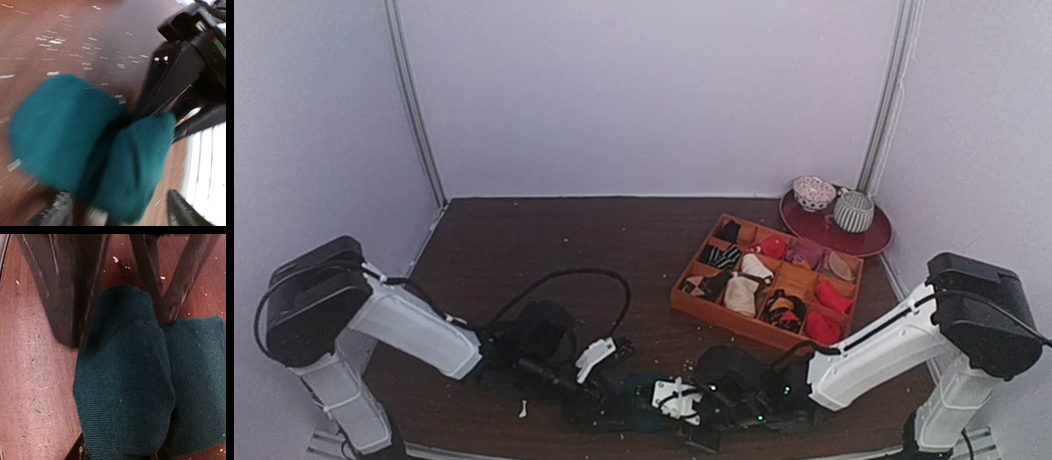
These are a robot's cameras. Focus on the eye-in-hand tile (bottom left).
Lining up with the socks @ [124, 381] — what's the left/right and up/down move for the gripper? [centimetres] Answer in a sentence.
Translate 0.2cm to the right and 4.2cm up.
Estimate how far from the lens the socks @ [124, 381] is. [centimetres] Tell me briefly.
7.2cm from the camera.
